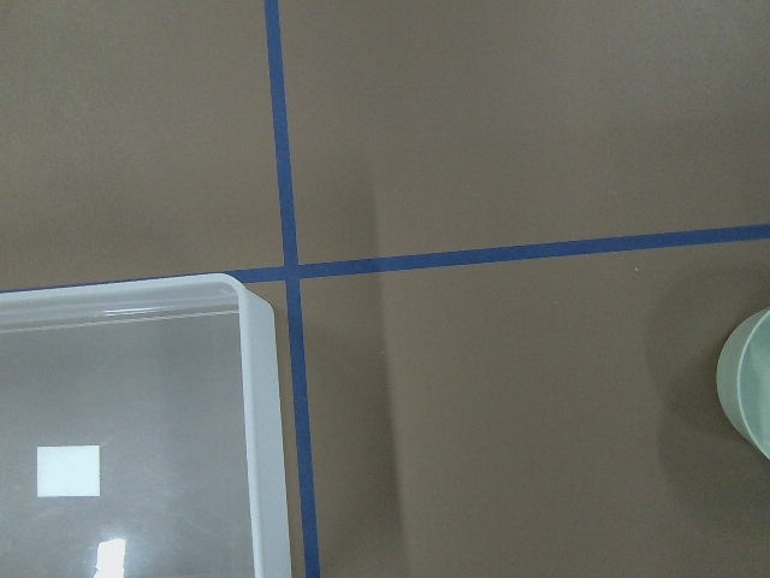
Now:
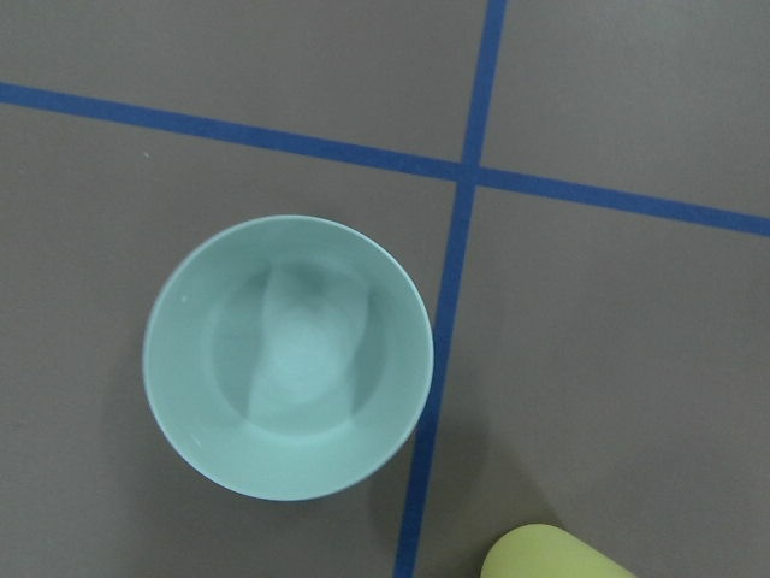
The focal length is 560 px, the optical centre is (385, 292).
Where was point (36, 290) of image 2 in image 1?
[579, 382]
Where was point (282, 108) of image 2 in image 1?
[709, 212]
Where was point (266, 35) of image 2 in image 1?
[683, 164]
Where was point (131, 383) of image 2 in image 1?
[662, 430]
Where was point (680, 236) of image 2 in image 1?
out of view
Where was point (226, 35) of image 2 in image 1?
[656, 171]
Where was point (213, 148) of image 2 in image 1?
[671, 253]
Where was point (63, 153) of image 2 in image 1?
[570, 283]
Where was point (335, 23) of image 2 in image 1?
[727, 142]
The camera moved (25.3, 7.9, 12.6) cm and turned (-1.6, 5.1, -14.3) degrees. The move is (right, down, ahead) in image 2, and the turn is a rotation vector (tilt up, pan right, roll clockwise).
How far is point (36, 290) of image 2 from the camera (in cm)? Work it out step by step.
In image 1: (579, 382)
Lens distortion: small
With the camera's turn undone = (579, 382) rotated by (1.6, -5.1, 14.3) degrees = (499, 402)
Disparity in x = 499 - 36 = 463 px
Pixels from centre = 499 - 385 = 114 px
Depth = (focal length × move right - pixels from centre × move ahead) / disparity = (560 × 25.3 - 114 × 12.6) / 463 = (14168 - 1436.4) / 463 = 12731.6 / 463 = 27.5 cm
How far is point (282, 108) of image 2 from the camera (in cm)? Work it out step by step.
In image 1: (709, 212)
Lens distortion: small
With the camera's turn undone = (709, 212) rotated by (1.6, -5.1, 14.3) degrees = (658, 273)
Disparity in x = 658 - 282 = 376 px
Pixels from centre = 658 - 385 = 273 px
Depth = (focal length × move right - pixels from centre × move ahead) / disparity = (560 × 25.3 - 273 × 12.6) / 376 = (14168 - 3439.8) / 376 = 10728.2 / 376 = 28.5 cm
